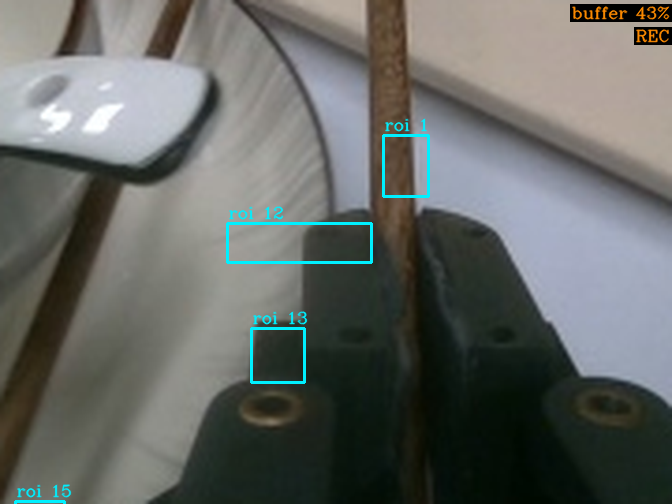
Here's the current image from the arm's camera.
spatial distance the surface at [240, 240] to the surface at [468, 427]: 10 centimetres.
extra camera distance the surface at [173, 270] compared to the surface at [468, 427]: 9 centimetres.
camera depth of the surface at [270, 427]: 7 centimetres.
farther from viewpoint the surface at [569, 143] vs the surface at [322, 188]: The surface at [569, 143].
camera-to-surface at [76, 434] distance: 15 centimetres.
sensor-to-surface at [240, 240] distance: 17 centimetres.
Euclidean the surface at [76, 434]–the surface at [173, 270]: 4 centimetres.
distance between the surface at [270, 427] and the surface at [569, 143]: 15 centimetres.
